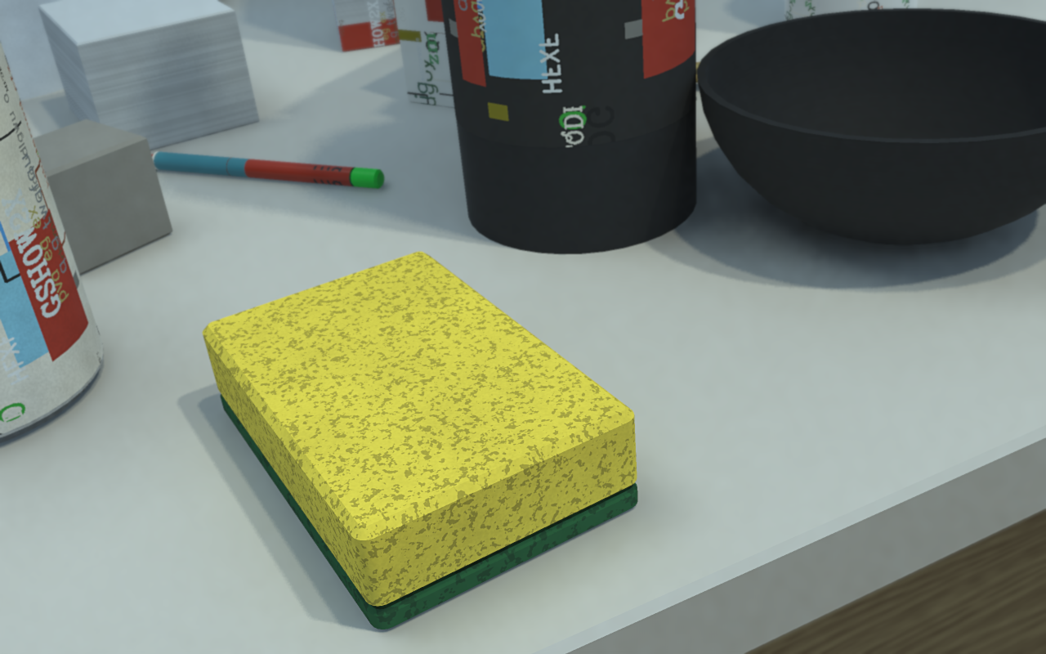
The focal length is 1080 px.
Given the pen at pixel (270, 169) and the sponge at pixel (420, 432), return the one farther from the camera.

the pen

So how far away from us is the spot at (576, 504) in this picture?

about 0.25 meters

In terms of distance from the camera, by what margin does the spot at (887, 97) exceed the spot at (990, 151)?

about 0.12 meters

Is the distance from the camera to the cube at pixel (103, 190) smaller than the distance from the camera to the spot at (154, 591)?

no

